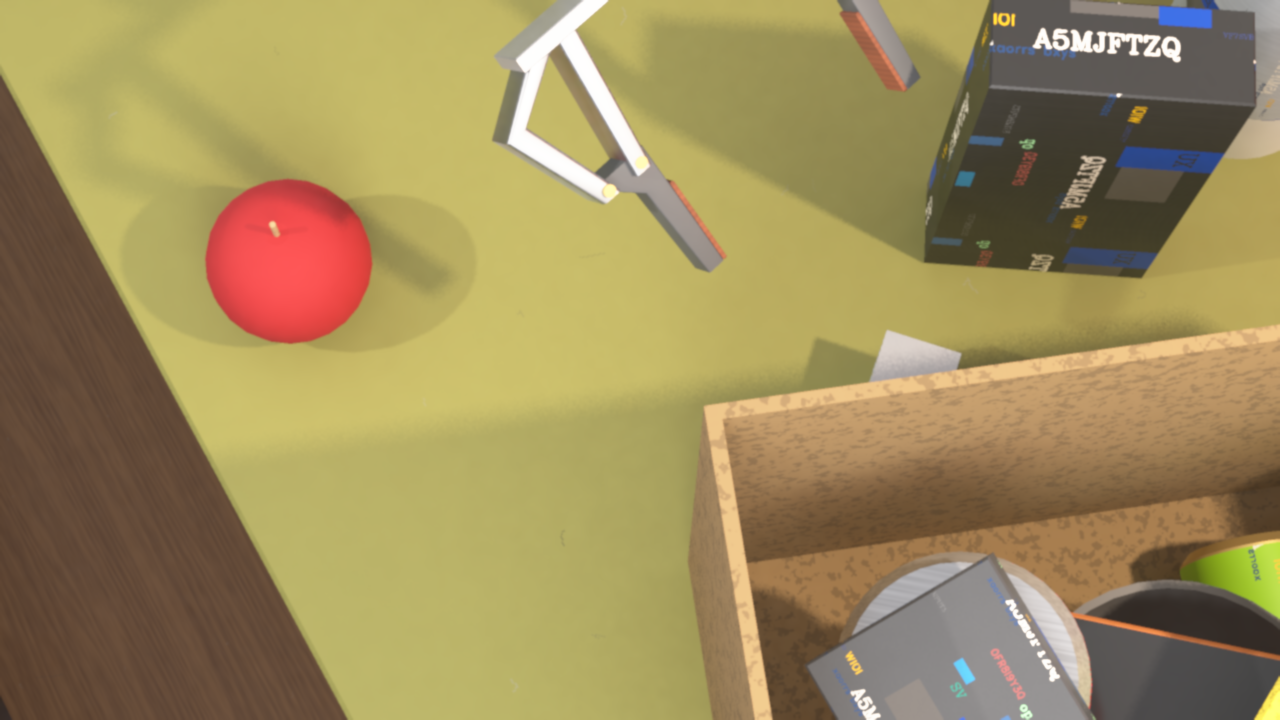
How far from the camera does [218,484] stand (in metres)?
1.618

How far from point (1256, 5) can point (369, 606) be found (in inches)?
16.33

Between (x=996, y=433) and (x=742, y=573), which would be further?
(x=996, y=433)

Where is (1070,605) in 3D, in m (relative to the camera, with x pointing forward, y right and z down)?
(0.836, 0.172, 0.098)

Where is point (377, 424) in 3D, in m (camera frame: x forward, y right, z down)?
(0.862, -0.108, 0.027)

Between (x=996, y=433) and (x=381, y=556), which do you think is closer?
(x=996, y=433)

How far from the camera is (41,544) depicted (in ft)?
5.259

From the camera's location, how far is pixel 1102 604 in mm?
748

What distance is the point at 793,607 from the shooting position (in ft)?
2.740

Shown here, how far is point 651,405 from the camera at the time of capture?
86.4 cm

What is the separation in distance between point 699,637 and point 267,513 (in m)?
0.182

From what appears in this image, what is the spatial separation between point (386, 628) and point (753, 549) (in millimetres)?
150

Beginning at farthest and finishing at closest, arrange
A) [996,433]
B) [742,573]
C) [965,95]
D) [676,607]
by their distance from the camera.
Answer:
[676,607] → [965,95] → [996,433] → [742,573]

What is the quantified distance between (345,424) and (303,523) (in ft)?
0.146

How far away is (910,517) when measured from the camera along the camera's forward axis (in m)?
0.804

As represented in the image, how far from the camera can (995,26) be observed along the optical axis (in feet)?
2.380

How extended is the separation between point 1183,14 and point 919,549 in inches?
9.46

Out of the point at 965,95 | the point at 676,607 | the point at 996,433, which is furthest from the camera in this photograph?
the point at 676,607

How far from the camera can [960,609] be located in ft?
2.163

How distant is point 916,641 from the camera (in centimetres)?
66.2

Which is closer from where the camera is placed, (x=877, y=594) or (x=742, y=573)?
(x=742, y=573)

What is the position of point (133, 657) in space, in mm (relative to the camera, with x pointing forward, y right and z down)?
(1576, -382, 224)

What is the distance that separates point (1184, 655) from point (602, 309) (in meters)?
0.285
